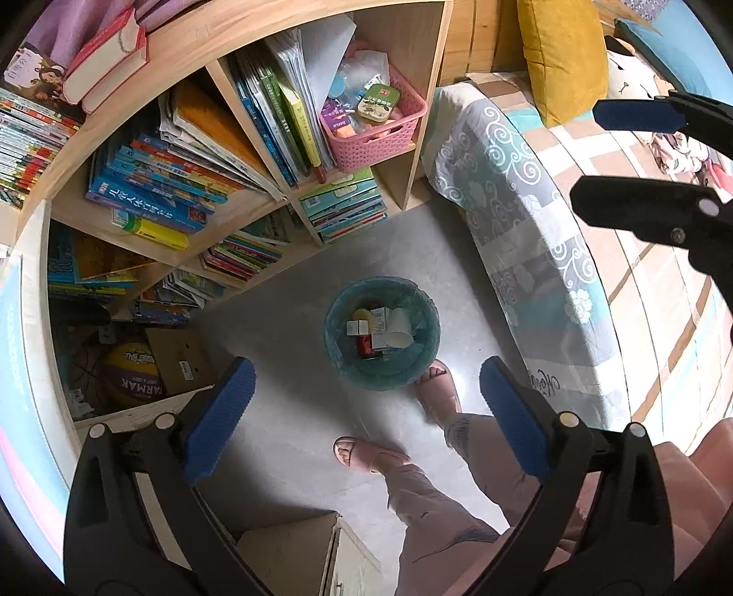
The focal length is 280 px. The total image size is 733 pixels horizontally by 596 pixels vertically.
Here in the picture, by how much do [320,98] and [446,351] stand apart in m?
0.765

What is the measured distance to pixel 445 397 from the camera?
760mm

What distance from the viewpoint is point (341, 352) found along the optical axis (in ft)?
2.008

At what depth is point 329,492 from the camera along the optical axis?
76.7 cm

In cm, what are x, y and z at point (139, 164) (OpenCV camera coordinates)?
(-35.7, -19.2, 30.2)

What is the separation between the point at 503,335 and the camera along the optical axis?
2.783ft

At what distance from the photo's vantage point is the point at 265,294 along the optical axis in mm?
878

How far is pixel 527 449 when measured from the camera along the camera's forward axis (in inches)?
2.61

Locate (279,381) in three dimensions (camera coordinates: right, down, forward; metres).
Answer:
(-0.279, 0.298, 0.831)

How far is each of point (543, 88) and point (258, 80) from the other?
0.572 meters

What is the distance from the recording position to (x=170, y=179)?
37.3cm

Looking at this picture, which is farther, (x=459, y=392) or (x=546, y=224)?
(x=459, y=392)

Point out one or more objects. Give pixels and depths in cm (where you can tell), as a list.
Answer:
- pink basket (380, 133)
- white paper cup (400, 330): 70.6 cm
- basketball (133, 374): 48.4 cm
- wooden bookshelf (197, 41)
- round teal trash bin (339, 360): 58.3 cm
- patterned cover (541, 239): 45.6 cm

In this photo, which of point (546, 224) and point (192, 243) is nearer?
point (546, 224)

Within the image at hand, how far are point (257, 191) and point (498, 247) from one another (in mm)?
555

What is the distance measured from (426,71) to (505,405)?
1.542 feet

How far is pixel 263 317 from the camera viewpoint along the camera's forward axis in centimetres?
86.5

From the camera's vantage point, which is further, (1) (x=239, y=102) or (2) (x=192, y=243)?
(2) (x=192, y=243)
